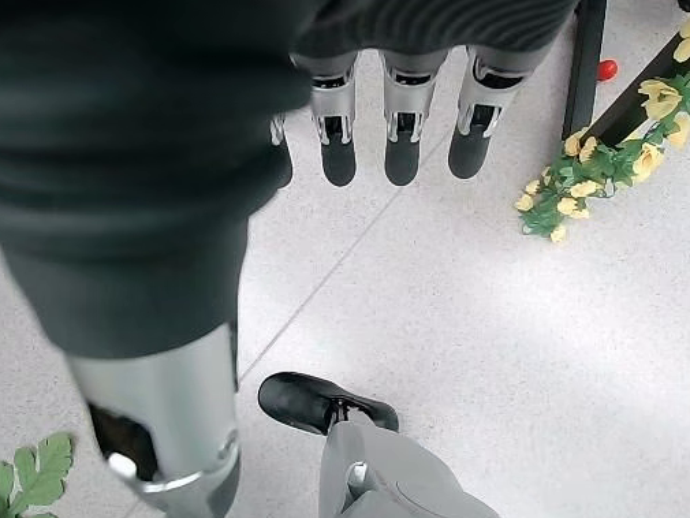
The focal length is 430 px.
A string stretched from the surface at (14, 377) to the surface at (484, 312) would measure 670 millimeters.
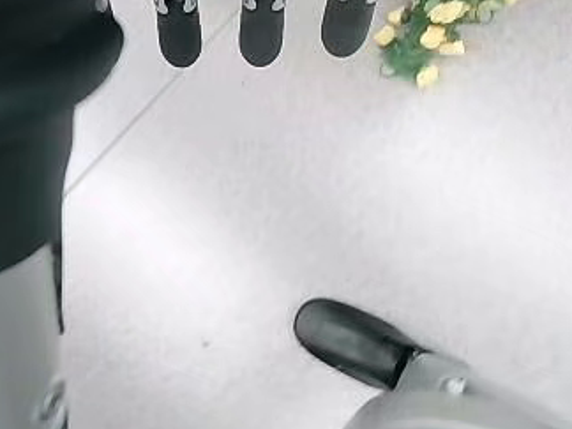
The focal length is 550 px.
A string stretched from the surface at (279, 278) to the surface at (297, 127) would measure 169 millimeters.
